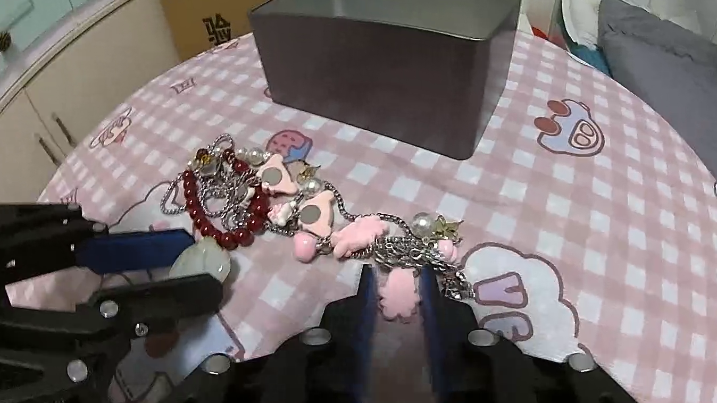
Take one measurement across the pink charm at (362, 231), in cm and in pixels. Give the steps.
Physical span ≈ 2.4 cm
Edges: (333, 249), (382, 220)
Apparent span = √((382 - 333)² + (249 - 220)²) = 57 px
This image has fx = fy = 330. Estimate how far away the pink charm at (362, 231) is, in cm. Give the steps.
Depth = focal length · physical span / apparent span = 330 · 2.4 / 57 = 13.9 cm
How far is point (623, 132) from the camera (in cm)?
18.4
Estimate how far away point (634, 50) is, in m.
0.691
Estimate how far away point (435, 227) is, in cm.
14.0
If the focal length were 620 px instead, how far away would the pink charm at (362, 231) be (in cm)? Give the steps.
Depth = focal length · physical span / apparent span = 620 · 2.4 / 57 = 26.1 cm
